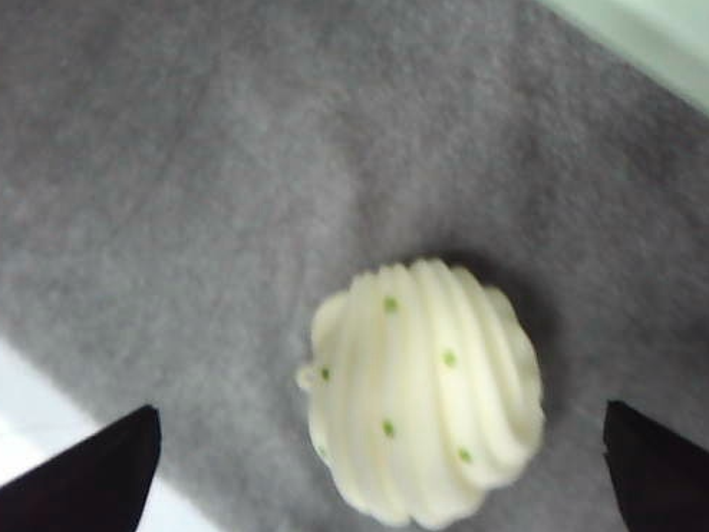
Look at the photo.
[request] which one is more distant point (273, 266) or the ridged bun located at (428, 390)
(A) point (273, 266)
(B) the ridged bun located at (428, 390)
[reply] A
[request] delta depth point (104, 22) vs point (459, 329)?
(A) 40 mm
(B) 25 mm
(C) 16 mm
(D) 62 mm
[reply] A
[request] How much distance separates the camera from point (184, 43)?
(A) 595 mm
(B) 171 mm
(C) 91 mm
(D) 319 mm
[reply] B
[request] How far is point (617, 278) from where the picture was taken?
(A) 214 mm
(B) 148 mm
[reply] B
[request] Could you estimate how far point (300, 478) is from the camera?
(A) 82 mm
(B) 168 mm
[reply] B
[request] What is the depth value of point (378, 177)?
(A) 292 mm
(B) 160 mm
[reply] B
